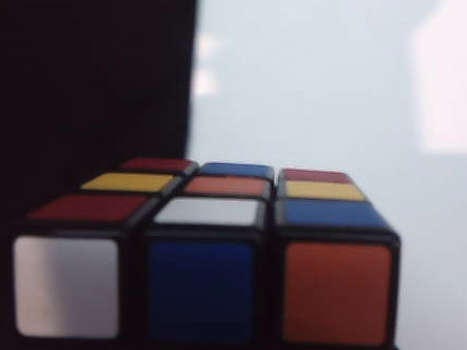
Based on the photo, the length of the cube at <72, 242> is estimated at 2.5 cm.
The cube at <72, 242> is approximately 1.6 cm in width.
